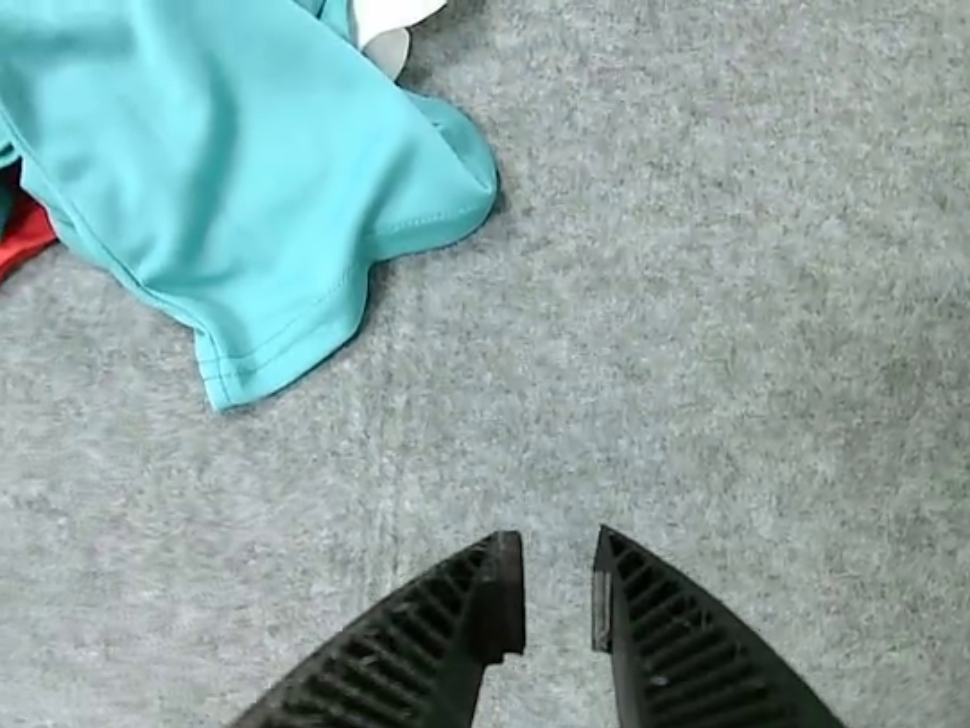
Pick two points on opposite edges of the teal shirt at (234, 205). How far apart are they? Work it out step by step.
Physical span ≈ 16.0 cm
Endpoints: (42, 205), (493, 205)
Apparent span = 493 − 42 = 451 px
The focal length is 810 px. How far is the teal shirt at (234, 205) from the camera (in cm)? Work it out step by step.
Depth = focal length × physical span / apparent span = 810 × 16.0 / 451 = 28.7 cm
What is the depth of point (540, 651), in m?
0.30
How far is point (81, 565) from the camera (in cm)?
31.4
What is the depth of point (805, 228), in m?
0.30
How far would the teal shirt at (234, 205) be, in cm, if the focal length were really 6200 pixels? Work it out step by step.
Depth = focal length × physical span / apparent span = 6200 × 16.0 / 451 = 220.0 cm
